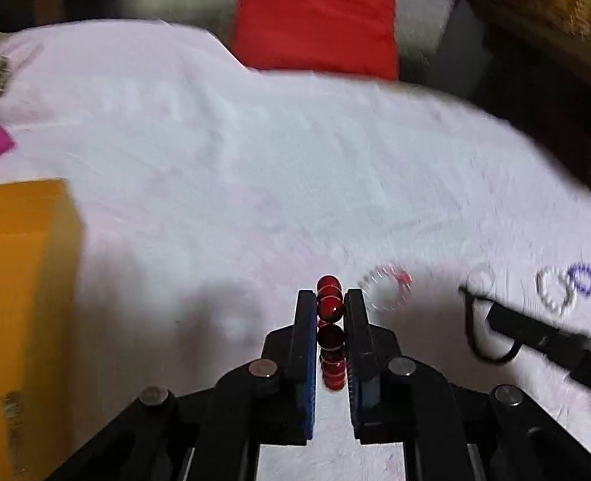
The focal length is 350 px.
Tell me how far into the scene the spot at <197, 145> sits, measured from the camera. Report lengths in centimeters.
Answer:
40 cm.
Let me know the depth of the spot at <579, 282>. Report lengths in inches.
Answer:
Estimated at 13 in.
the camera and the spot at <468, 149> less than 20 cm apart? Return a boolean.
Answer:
False
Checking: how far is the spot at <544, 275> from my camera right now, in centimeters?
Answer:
About 33 cm from the camera.
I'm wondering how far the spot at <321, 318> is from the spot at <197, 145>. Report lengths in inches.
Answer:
Looks like 13 in.
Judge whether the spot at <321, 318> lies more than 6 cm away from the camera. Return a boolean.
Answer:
True
